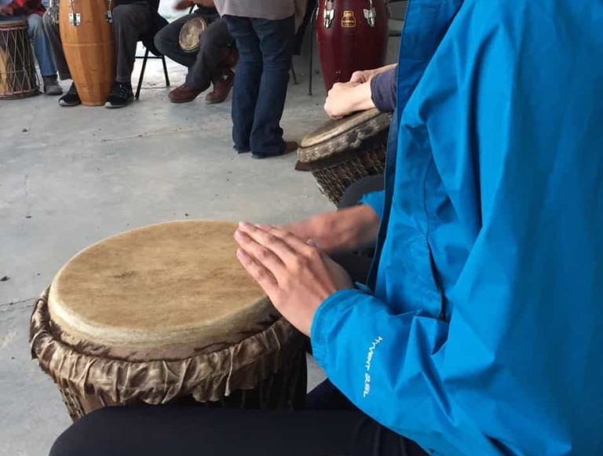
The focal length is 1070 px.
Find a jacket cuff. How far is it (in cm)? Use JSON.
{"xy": [327, 321], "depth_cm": 138.8}
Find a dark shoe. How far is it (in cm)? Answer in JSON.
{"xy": [286, 151], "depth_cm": 425.2}
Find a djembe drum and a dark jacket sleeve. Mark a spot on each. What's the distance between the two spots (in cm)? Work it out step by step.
Djembe drum: at (165, 324), depth ~ 156.7 cm
Dark jacket sleeve: at (385, 89), depth ~ 224.4 cm
Difference across the image ~ 57.0 cm
Depth difference = 224.4 - 156.7 = 67.7 cm
Total distance = sqrt(difference across the image**2 + depth difference**2) = sqrt(57.0**2 + 67.7**2) = 88.5 cm
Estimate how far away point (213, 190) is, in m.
3.71
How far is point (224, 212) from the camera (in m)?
3.45
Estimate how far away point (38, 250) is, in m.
3.16
